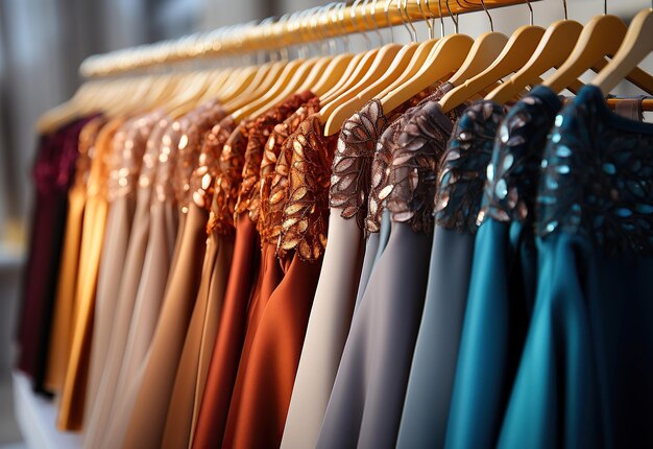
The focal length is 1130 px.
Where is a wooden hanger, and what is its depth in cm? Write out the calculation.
Pixel: (498, 67)
Edge pixels: (442, 111), (543, 29)
Span in the image = sqrt((543 - 442)^2 + (111 - 29)^2) = 130 px
Real span ≈ 22.0 cm
Distance = focal length * real span / span in the image = 1130 * 22.0 / 130 = 191.2 cm
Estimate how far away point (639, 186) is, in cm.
168.1
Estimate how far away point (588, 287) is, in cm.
165.0
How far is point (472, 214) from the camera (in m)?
1.741
